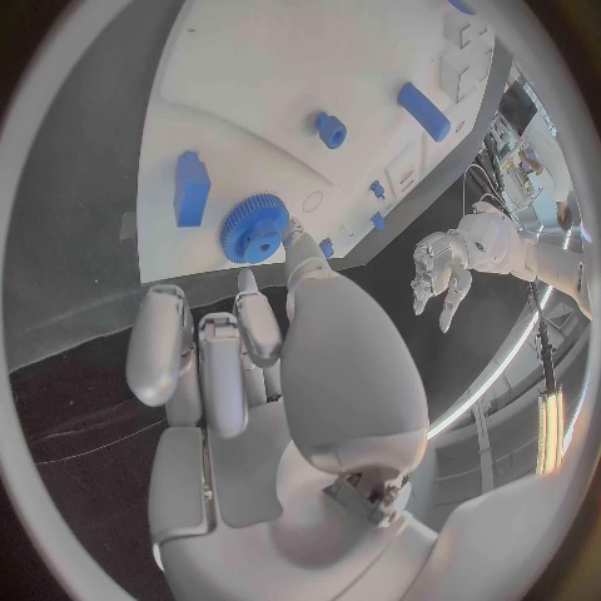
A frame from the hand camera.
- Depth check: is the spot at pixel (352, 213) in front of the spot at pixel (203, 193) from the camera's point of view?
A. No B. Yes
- A. No
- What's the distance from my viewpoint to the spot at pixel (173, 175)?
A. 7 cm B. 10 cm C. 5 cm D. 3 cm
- A. 7 cm
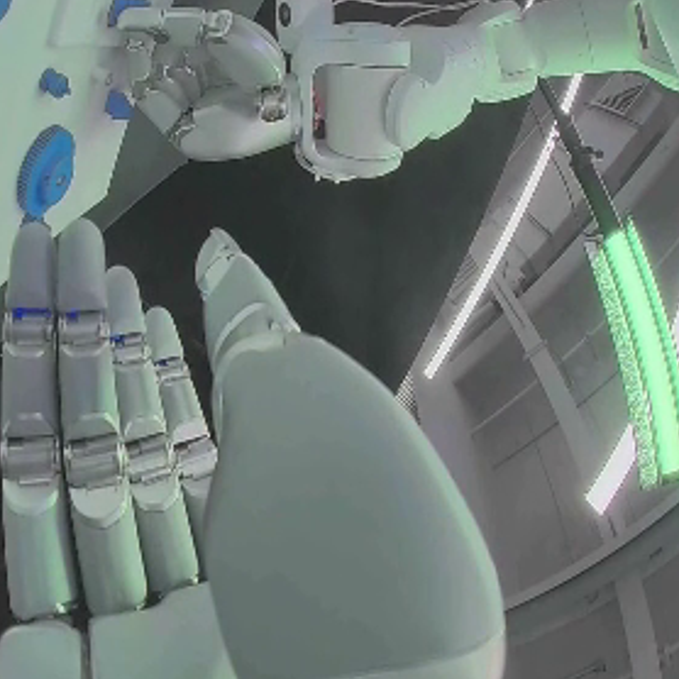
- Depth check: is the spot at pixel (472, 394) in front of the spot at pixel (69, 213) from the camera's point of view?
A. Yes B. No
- B. No
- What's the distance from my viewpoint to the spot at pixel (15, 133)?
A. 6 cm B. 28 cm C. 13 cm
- C. 13 cm
